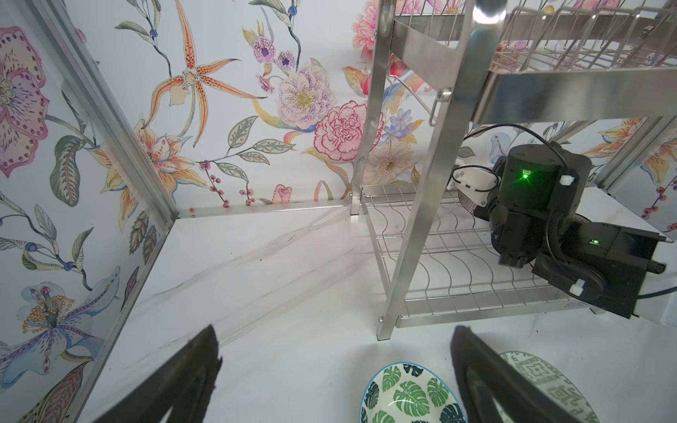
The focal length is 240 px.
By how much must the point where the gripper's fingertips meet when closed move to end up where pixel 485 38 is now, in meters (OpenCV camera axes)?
(0.083, -0.136, 0.035)

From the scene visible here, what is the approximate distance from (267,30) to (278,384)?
20.34 inches

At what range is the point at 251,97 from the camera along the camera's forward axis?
461 mm

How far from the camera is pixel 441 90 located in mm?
153

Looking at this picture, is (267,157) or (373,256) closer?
(373,256)

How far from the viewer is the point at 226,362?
1.153ft

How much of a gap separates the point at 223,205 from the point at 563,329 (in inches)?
28.48

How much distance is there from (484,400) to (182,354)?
0.101 meters

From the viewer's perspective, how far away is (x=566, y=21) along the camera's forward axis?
13.83 inches

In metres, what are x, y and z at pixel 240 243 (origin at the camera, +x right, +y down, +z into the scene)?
(-0.202, 0.074, 0.507)

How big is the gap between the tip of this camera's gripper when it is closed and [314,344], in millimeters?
316

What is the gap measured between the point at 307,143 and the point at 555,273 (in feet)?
1.498

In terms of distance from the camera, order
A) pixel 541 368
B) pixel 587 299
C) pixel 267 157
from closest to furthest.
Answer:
pixel 587 299, pixel 541 368, pixel 267 157

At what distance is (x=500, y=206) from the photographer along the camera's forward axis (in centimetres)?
32.2

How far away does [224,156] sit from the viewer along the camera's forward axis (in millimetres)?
528

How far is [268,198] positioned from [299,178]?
98 mm

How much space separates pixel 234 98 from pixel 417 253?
42.6cm

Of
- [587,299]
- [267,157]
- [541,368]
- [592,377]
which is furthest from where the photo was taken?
[267,157]

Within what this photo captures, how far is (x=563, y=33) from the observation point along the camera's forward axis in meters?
0.359

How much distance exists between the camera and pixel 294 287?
437mm

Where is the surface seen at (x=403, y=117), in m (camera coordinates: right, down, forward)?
(0.152, -0.185, 0.529)

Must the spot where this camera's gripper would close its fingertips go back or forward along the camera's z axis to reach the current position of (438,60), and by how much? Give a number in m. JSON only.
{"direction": "forward", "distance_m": 0.087}

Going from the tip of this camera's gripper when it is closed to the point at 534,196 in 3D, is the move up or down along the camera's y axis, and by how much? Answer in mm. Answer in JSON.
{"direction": "up", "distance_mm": 60}

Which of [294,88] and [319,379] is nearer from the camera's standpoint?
[319,379]

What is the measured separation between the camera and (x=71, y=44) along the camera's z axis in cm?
35.6

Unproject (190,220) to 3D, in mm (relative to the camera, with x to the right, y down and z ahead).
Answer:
(-336, 32, 551)
